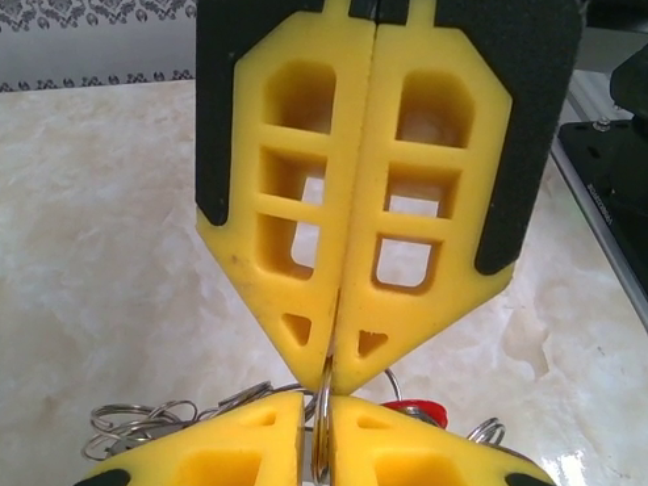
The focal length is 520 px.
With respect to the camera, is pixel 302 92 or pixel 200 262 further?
pixel 200 262

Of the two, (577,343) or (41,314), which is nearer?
(577,343)

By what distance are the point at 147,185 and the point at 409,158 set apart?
0.401 meters

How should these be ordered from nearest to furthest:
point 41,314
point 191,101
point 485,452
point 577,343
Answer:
point 485,452
point 577,343
point 41,314
point 191,101

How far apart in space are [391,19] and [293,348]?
0.180 ft

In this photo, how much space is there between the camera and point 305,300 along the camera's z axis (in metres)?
0.087

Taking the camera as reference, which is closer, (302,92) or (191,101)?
(302,92)

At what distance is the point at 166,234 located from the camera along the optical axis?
0.397m

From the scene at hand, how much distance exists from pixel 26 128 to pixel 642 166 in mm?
549

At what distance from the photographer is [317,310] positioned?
87mm

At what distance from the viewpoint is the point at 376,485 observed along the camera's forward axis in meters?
0.064

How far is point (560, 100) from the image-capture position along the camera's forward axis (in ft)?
0.231

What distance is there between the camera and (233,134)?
0.080m

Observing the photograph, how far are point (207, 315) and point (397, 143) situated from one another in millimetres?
286

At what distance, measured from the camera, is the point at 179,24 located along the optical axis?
599mm

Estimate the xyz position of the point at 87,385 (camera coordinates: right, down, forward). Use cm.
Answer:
(-14.3, 8.6, 30.9)

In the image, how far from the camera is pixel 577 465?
0.865 ft

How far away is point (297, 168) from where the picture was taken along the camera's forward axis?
0.291 feet

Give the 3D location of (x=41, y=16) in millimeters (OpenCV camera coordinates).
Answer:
(-332, -267, 589)

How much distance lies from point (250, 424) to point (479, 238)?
0.147 feet

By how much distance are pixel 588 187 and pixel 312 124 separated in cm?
37.4

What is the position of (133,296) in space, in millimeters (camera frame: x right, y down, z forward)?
(-132, 37, 356)

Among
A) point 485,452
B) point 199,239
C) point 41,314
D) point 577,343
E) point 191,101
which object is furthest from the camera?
point 191,101
